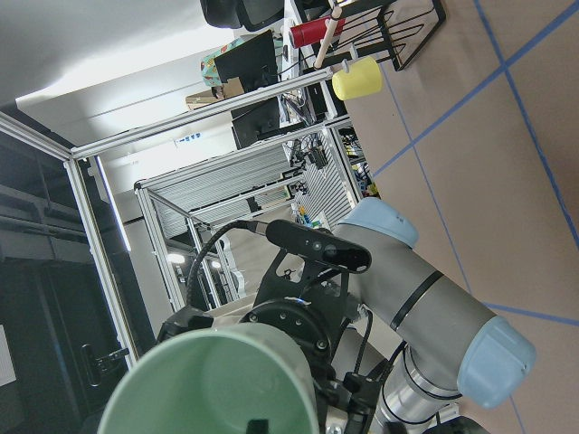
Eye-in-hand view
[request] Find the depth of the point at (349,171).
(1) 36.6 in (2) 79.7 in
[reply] (2)
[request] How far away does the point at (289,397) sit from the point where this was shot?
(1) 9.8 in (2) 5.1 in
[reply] (1)
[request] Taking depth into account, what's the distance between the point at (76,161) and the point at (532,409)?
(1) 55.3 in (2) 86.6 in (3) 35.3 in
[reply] (1)
